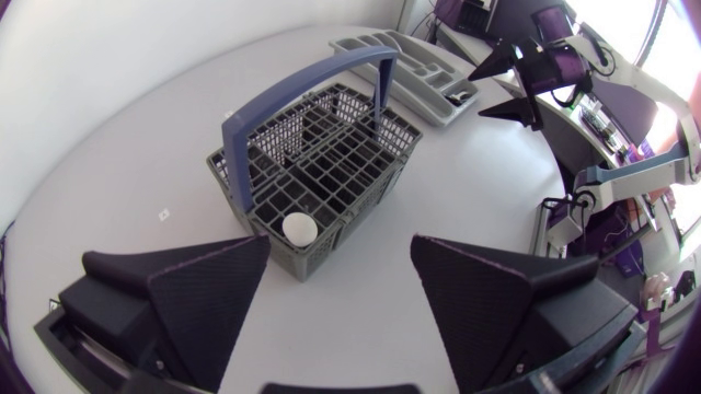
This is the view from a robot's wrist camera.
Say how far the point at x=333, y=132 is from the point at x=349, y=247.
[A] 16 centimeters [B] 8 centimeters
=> [A] 16 centimeters
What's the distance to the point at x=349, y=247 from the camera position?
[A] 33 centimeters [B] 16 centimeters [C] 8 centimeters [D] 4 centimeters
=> [A] 33 centimeters
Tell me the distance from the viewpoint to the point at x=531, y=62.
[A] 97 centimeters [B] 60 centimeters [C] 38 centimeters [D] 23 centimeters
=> [D] 23 centimeters
